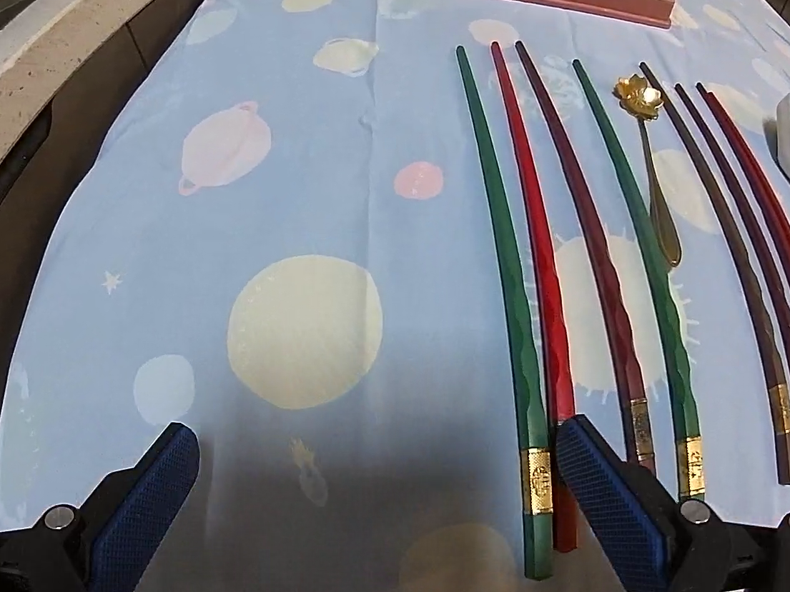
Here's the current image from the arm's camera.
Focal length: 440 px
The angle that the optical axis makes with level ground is 64 deg.
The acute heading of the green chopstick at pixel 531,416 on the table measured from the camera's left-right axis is 87 deg.
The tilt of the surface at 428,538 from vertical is 90 deg.
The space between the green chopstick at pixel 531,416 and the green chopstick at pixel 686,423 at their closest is 0.040 m.
